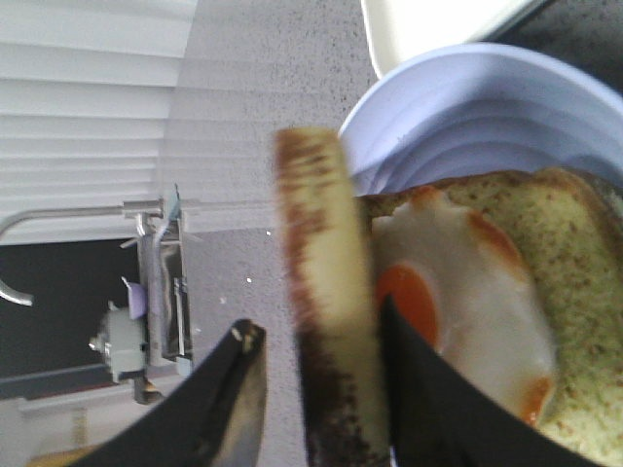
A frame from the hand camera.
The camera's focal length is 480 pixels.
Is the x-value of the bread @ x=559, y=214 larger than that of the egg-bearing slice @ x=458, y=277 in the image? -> Yes
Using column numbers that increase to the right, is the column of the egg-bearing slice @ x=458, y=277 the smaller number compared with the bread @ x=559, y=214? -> Yes
